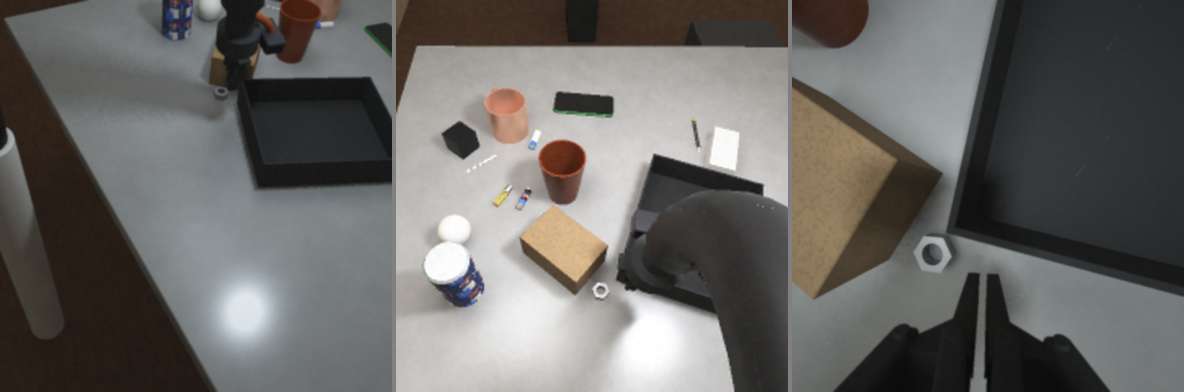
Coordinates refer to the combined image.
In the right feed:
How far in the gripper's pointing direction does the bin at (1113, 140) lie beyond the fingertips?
5.0 cm
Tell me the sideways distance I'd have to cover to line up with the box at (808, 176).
Left by 9.0 cm
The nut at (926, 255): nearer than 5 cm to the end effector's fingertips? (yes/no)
No
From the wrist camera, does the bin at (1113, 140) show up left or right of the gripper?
Right
